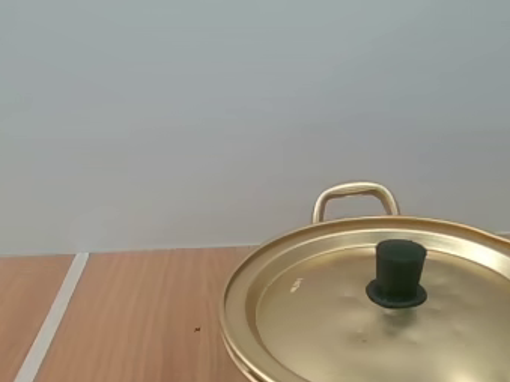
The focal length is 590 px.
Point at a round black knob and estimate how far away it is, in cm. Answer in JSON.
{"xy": [396, 288], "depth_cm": 26.5}
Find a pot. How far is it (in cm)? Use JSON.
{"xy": [409, 348], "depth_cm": 24.4}
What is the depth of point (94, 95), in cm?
42.7
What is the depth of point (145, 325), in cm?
40.2
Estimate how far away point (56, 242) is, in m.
0.50
